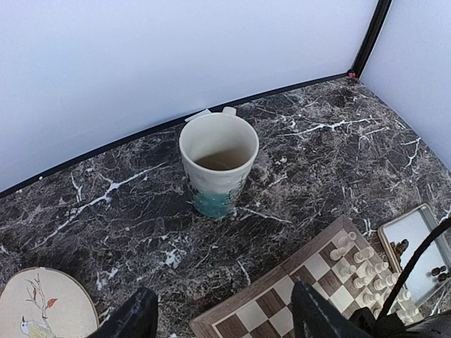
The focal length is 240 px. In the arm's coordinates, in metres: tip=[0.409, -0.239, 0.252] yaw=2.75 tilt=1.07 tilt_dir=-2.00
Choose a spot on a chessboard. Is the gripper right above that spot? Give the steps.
Chessboard: pixel (257, 313)
Going straight down, the gripper lands at: (213, 317)
Offset right in the image ≈ 0.055 m
Offset up in the image ≈ 0.005 m
Image right, in the arm's axes = (cos(yaw), sin(yaw)) = (cos(2.75), sin(2.75)) = (-0.924, 0.382)
Image up, in the arm's axes = (-sin(yaw), cos(yaw)) = (-0.382, -0.924)
Move = offset right · image right + offset up · image up = 0.055 · (-0.924, 0.382) + 0.005 · (-0.382, -0.924) = (-0.053, 0.016) m
Target = tip + move = (0.409, -0.239) + (-0.053, 0.016) = (0.356, -0.223) m
Distance to move = √((-0.053)² + 0.016²) = 0.055 m
Lined up (within 0.02 m)? 0.055 ≥ 0.02, so no
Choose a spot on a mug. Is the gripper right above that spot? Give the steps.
Mug: pixel (218, 144)
Going straight down, the gripper lands at: (213, 317)
Offset right in the image ≈ 0.004 m
Offset up in the image ≈ 0.218 m
Image right, in the arm's axes = (cos(yaw), sin(yaw)) = (cos(2.75), sin(2.75)) = (-0.924, 0.382)
Image up, in the arm's axes = (-sin(yaw), cos(yaw)) = (-0.382, -0.924)
Move = offset right · image right + offset up · image up = 0.004 · (-0.924, 0.382) + 0.218 · (-0.382, -0.924) = (-0.087, -0.200) m
Target = tip + move = (0.409, -0.239) + (-0.087, -0.200) = (0.322, -0.439) m
Distance to move = √((-0.087)² + (-0.200)²) = 0.218 m
Lined up (within 0.02 m)? 0.218 ≥ 0.02, so no
